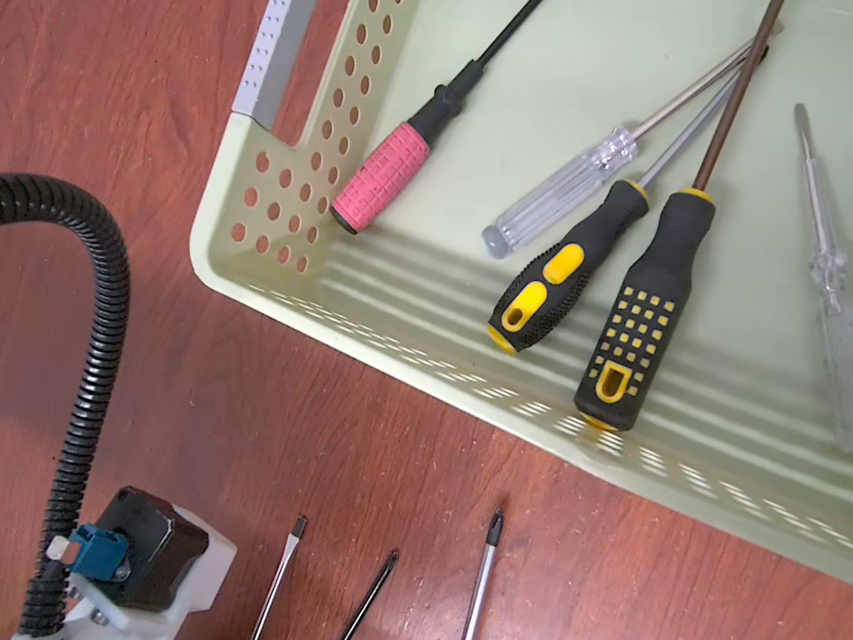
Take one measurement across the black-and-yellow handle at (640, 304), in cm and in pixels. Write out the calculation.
Physical size ≈ 2.5 cm
Edges: (617, 295), (679, 320)
Apparent size = √((679 − 617)² + (320 − 295)²) = 67 px
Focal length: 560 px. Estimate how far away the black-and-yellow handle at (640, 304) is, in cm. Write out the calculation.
Distance from the camera = focal length × physical size ÷ apparent size = 560 × 2.5 ÷ 67 = 20.9 cm
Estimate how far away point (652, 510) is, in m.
0.236
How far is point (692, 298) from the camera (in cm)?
23.5
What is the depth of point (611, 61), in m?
0.253
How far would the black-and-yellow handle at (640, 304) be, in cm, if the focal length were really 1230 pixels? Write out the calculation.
Distance from the camera = focal length × physical size ÷ apparent size = 1230 × 2.5 ÷ 67 = 45.9 cm
